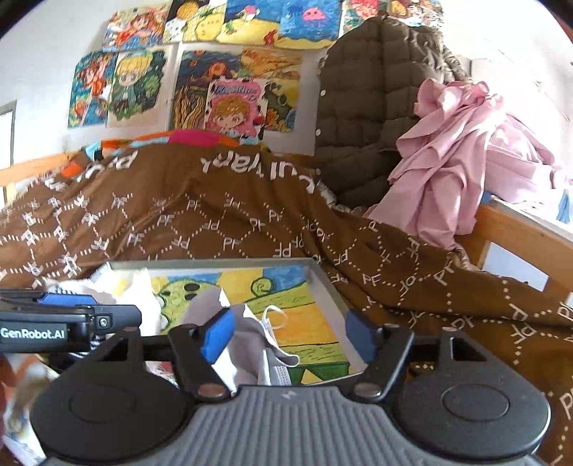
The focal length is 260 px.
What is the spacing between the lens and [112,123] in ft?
2.877

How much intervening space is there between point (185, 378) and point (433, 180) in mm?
474

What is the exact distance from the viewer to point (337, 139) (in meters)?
0.752

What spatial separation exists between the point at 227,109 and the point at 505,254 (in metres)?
1.045

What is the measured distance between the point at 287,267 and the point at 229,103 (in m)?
0.842

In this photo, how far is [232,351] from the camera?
19.5 centimetres

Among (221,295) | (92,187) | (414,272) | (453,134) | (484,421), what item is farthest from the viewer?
(92,187)

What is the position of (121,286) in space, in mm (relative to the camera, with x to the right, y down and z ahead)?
(-268, 61, 357)

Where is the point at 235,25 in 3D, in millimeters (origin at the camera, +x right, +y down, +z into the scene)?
(-231, -949, 812)

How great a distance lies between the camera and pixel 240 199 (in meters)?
0.547

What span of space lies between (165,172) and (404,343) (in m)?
0.636

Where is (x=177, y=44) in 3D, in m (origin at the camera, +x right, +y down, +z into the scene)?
(-0.482, -0.868, 0.804)

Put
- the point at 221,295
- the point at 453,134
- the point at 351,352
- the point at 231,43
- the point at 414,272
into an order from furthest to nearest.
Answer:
1. the point at 231,43
2. the point at 453,134
3. the point at 414,272
4. the point at 351,352
5. the point at 221,295

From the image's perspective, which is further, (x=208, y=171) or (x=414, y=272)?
(x=208, y=171)

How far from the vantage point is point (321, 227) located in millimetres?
514

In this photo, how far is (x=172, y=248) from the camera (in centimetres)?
45.5

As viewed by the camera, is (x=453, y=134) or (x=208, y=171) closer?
(x=453, y=134)

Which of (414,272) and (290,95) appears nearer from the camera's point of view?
(414,272)

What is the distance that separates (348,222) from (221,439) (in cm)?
51.0

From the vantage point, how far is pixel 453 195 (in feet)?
1.223

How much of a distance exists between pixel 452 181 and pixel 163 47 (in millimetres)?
1183

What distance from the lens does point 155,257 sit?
1.407ft

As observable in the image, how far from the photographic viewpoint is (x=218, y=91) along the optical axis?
3.014 feet
